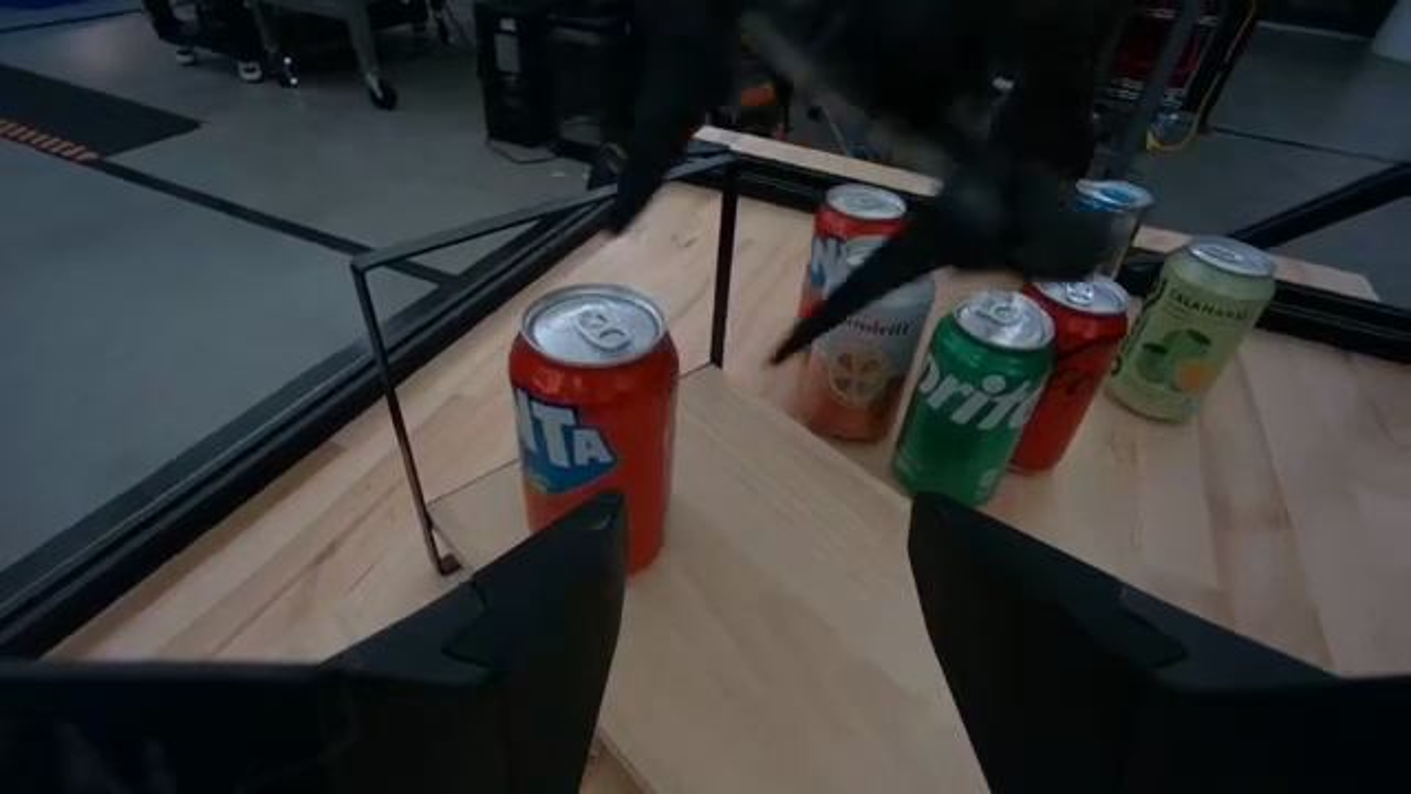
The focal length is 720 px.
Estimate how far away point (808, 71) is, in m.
0.23
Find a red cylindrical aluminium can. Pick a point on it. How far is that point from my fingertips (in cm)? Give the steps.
Where the fingertips would meet: at (776, 528), depth ≈ 11.0 cm
Red cylindrical aluminium can: at (589, 415), depth ≈ 25.9 cm
Forward = object depth − fingertip depth = 25.9 − 11.0 = 14.9 cm
Right of the fingertips ≈ -5.4 cm
Down from the fingertips ≈ -1.5 cm
Distance = √(forward² + right² + down²) = √(14.9² + (-5.4)² + (-1.5)²) = 15.9 cm
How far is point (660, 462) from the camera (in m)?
0.30
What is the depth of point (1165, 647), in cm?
6.1
